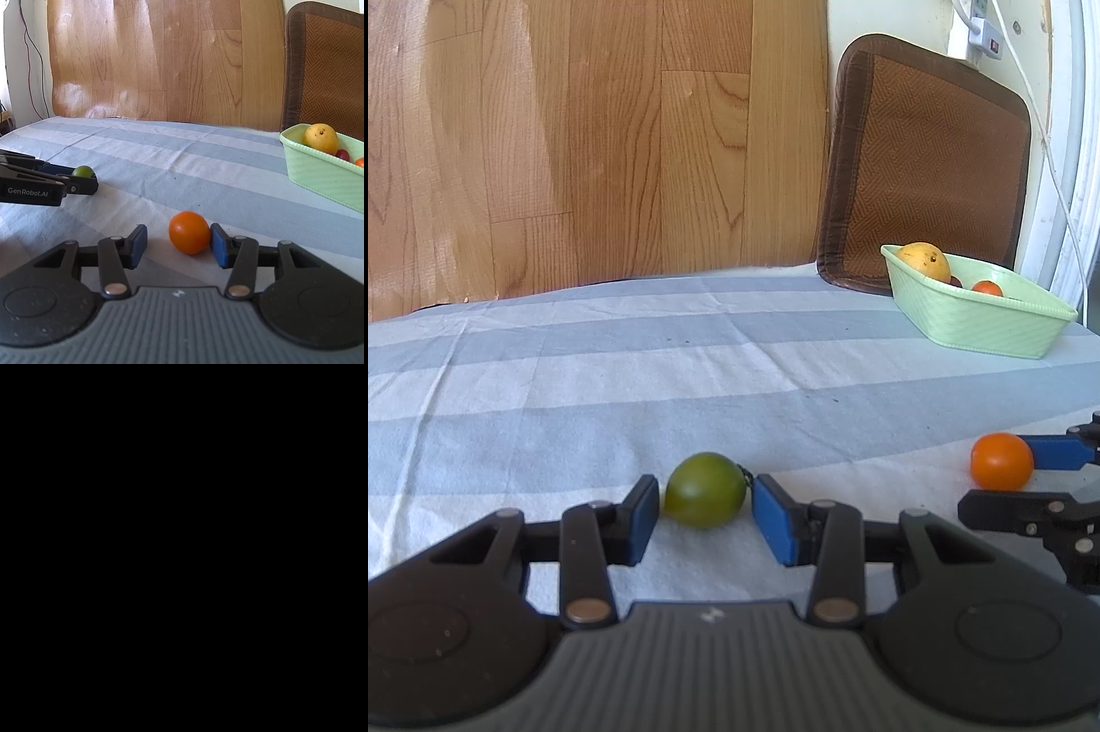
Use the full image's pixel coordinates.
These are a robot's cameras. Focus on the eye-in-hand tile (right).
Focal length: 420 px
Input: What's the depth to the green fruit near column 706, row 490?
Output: The green fruit near column 706, row 490 sits about 5.8 in away.
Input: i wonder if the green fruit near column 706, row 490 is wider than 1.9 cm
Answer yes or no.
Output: Yes
